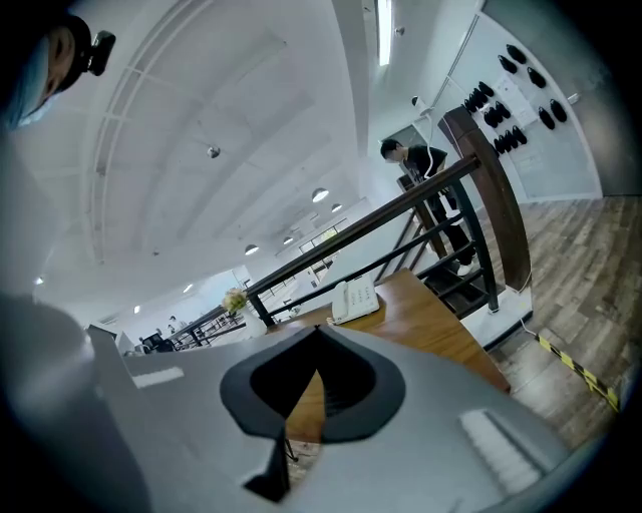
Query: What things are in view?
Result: In view are a white desk phone on a wooden table, a dark railing, a potted plant, people, ceiling lights, striped tape on a wood-look floor and dark objects on a wall.
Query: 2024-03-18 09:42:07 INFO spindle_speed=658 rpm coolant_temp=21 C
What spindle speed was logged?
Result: The logged spindle speed was 658 rpm.
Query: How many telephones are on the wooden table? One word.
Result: One
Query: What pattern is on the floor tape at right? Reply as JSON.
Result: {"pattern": "yellow and black stripes"}
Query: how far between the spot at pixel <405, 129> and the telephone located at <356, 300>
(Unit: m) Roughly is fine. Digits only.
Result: 5.2
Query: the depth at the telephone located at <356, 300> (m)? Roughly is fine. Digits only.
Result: 0.8
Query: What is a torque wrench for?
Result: A torque wrench is used to tighten a bolt or nut to a set torque.
